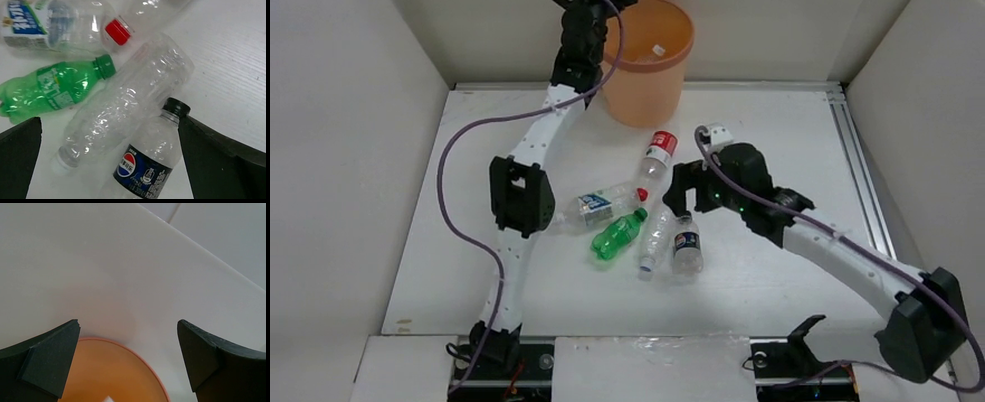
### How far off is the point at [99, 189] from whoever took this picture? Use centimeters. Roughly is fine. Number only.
31

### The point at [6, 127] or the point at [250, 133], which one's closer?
point at [250, 133]

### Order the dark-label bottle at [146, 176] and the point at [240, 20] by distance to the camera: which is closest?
dark-label bottle at [146, 176]

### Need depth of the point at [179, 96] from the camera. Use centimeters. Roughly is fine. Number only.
30

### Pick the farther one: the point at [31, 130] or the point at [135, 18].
point at [135, 18]

